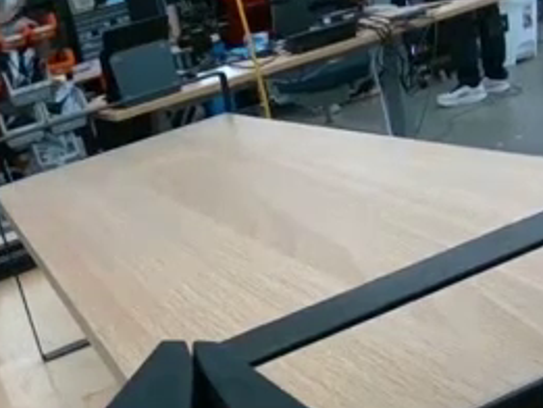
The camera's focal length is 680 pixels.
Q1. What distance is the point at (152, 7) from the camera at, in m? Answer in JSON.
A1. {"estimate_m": 3.652}

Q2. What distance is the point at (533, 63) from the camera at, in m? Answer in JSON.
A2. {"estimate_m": 5.024}

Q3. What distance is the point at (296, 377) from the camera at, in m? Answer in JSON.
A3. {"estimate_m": 0.175}

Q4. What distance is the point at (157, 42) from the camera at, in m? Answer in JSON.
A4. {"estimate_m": 2.530}

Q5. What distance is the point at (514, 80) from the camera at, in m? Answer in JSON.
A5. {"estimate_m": 4.748}

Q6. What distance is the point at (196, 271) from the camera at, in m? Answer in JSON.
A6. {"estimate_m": 0.256}

